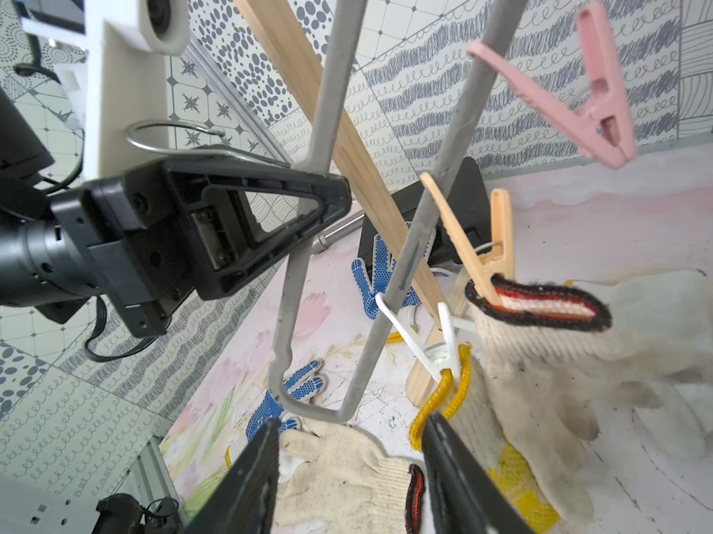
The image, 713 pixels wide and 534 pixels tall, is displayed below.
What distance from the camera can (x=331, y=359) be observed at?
1.717ft

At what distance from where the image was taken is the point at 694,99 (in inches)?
15.03

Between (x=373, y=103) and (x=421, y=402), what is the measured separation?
52.5 cm

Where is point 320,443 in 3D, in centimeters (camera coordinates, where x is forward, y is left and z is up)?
(42.6, 5.2, -23.3)

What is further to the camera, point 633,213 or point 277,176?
point 633,213

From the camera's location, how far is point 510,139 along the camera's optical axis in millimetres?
529

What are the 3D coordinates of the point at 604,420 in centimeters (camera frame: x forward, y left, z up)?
(27.7, -22.1, -12.8)

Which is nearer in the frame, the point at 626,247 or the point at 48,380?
the point at 626,247

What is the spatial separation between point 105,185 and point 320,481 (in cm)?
41.5

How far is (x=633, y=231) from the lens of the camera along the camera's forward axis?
14.37 inches

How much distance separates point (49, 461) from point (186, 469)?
0.932 ft

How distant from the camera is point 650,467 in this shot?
0.25 meters

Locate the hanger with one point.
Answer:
(295, 286)

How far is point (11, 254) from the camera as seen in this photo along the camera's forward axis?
146 millimetres

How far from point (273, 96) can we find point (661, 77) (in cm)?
70.7

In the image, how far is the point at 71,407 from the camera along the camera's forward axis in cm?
59.5

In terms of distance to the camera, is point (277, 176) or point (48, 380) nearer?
point (277, 176)

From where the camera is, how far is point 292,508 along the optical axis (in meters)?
0.40
